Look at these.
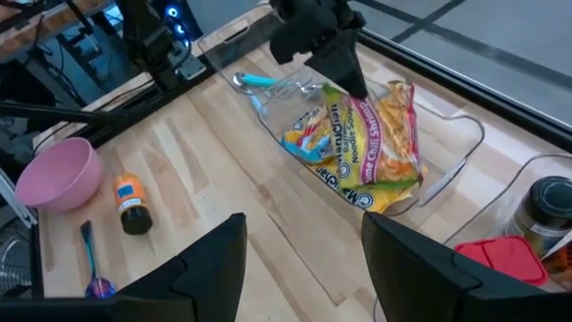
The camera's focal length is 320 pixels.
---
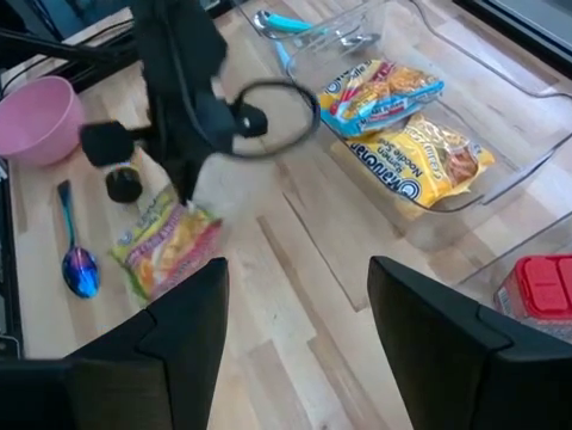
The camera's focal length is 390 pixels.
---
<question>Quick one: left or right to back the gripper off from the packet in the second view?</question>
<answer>right</answer>
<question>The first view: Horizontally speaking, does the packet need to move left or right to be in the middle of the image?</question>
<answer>left</answer>
